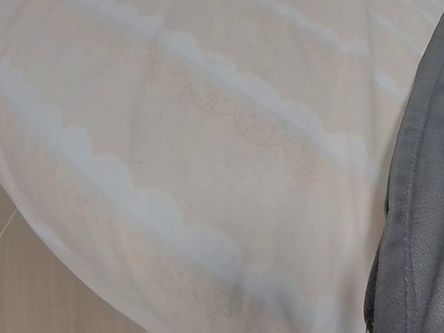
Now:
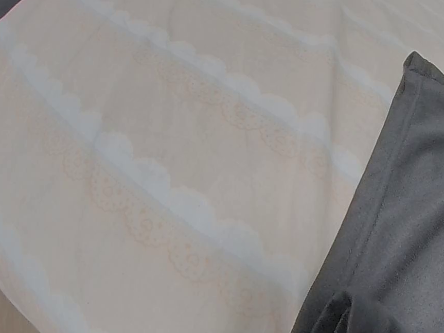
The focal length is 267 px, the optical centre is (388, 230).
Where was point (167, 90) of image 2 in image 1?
[225, 8]
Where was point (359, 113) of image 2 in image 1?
[390, 47]
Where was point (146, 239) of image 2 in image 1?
[211, 108]
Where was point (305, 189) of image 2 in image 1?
[355, 89]
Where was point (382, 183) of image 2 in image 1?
[416, 97]
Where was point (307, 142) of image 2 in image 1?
[353, 58]
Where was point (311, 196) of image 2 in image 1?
[360, 95]
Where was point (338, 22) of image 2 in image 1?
out of view
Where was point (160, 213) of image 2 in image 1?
[226, 89]
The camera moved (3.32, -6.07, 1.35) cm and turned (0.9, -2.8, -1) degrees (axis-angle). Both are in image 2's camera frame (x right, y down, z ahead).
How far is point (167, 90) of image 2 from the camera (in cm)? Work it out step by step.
In image 1: (225, 8)
Lens distortion: too large to triangulate
Depth by eye: about 11.7 cm
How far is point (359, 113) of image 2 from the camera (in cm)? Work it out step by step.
In image 1: (390, 47)
Lens distortion: too large to triangulate
Depth by eye: about 17.4 cm
